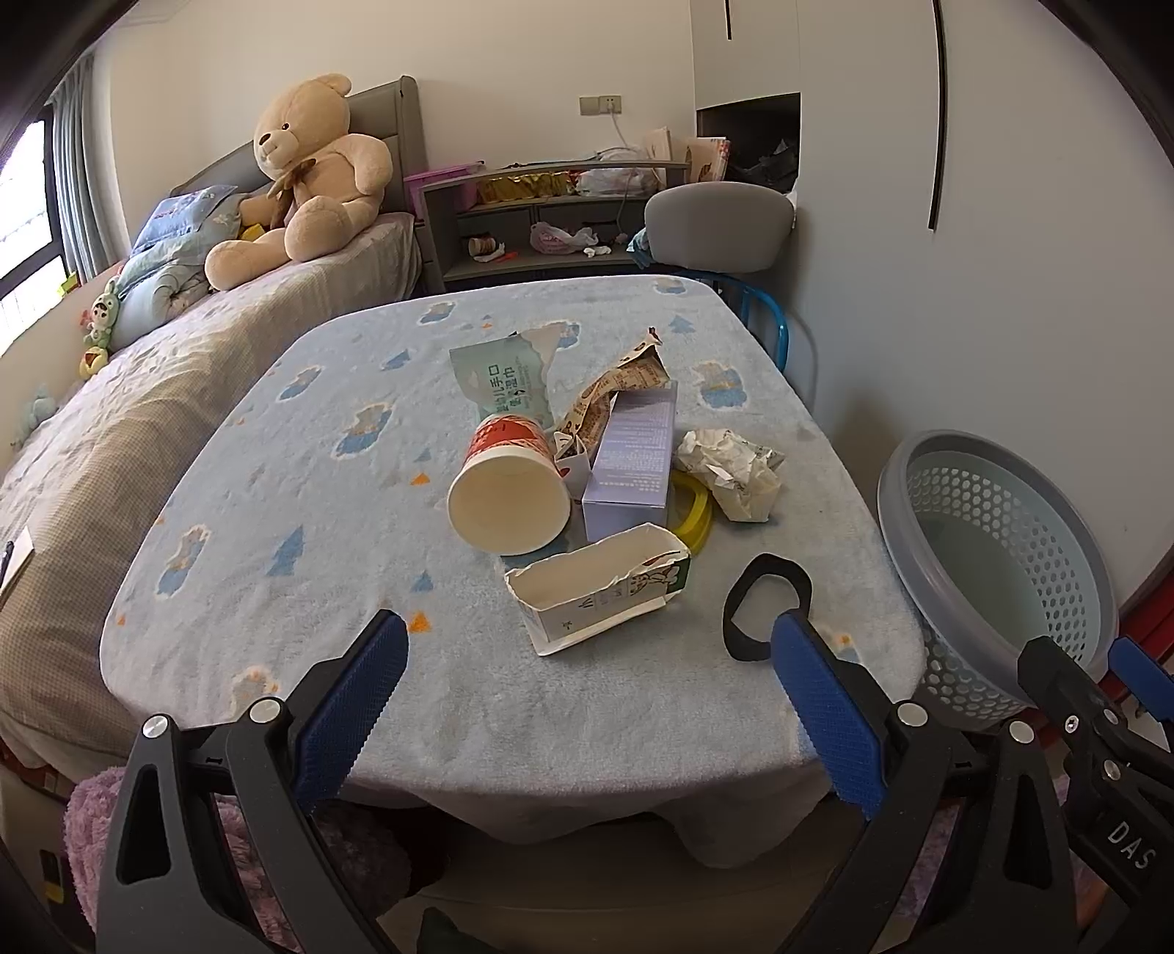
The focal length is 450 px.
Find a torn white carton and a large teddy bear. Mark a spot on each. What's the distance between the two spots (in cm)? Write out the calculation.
Torn white carton: at (580, 594), depth ≈ 20.5 cm
Large teddy bear: at (336, 173), depth ≈ 107.4 cm
Offset in the image plane ≈ 147.2 cm
Depth offset = 107.4 - 20.5 = 86.9 cm
Total distance = √(offset in the image plane² + depth offset²) = √(147.2² + 86.9²) = 170.9 cm
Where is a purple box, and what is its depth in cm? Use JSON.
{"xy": [625, 494], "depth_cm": 23.6}
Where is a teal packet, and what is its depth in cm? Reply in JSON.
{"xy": [499, 376], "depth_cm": 28.4}
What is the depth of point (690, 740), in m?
0.19
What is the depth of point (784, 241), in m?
0.90
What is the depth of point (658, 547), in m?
0.22
